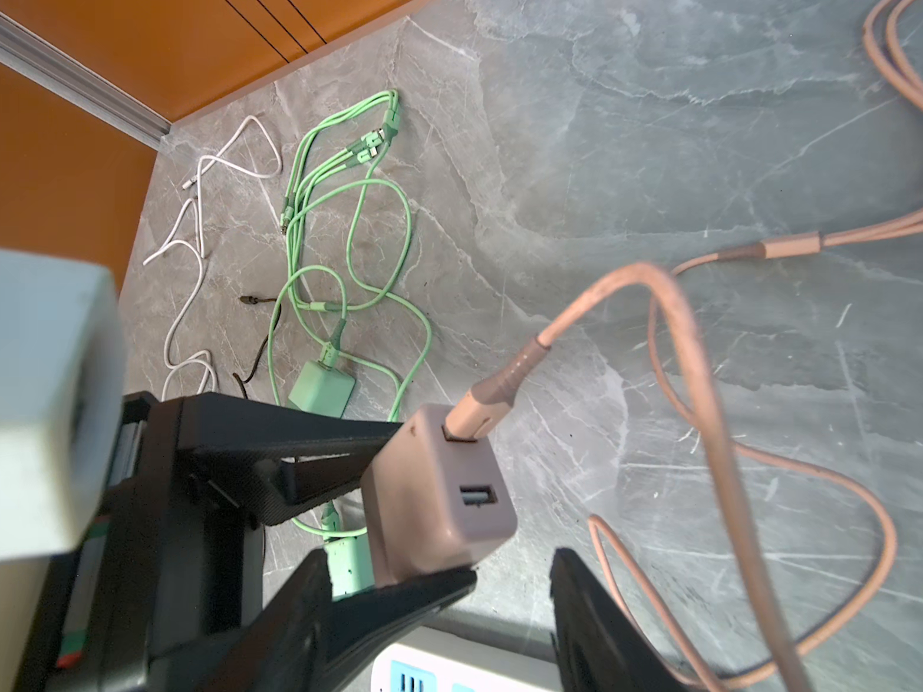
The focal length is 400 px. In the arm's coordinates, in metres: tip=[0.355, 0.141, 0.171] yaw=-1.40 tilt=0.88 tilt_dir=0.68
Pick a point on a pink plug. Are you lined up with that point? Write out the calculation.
Pink plug: at (439, 497)
Going straight down, the gripper lands at: (457, 564)
Offset right in the picture ≈ -0.005 m
Offset up in the picture ≈ 0.015 m
Picture right, in the arm's axes = (cos(yaw), sin(yaw)) = (cos(-1.40), sin(-1.40)) = (0.170, -0.985)
Picture up, in the arm's axes = (-sin(yaw), cos(yaw)) = (0.985, 0.170)
Move = offset right × picture right + offset up × picture up = -0.005 × (0.170, -0.985) + 0.015 × (0.985, 0.170) = (0.014, 0.007) m
Target = tip + move = (0.355, 0.141) + (0.014, 0.007) = (0.369, 0.148) m
Length of the move = √(0.014² + 0.007²) = 0.016 m
Lined up (within 0.02 m)? 0.016 < 0.02, so yes
